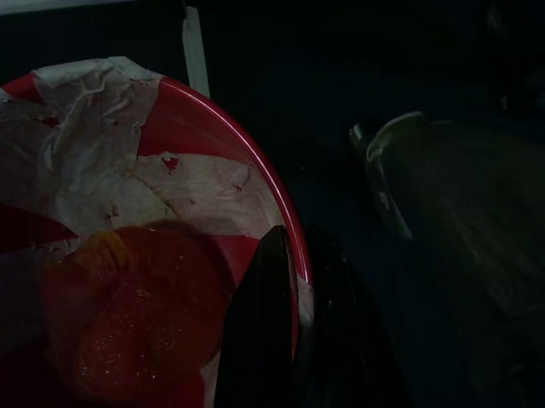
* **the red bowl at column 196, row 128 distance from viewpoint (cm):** 11.0
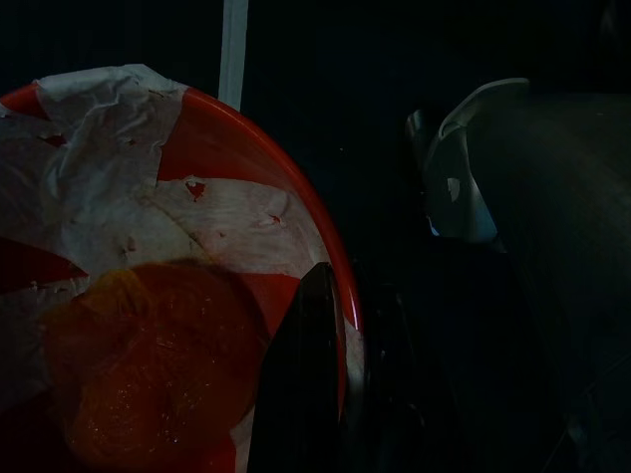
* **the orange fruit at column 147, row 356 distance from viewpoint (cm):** 13.5
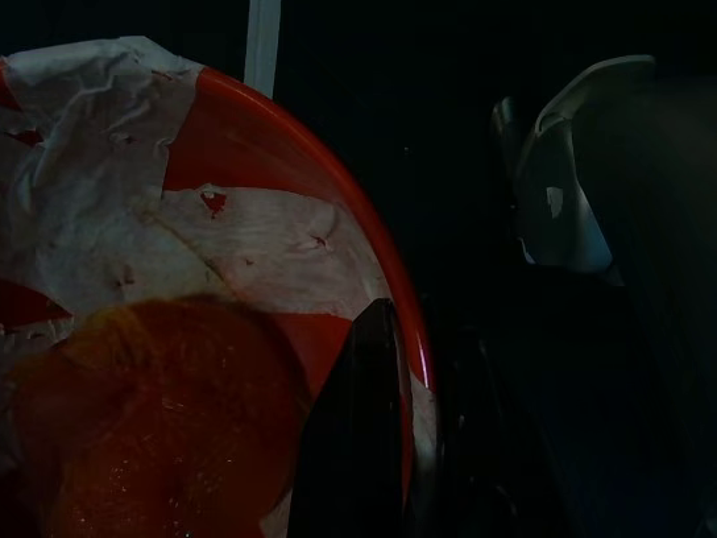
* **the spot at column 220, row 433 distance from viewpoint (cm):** 13.7
